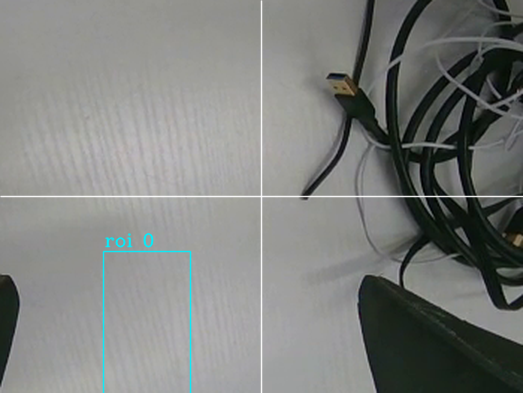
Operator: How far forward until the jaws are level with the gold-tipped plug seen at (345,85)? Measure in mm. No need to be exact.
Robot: 157 mm.
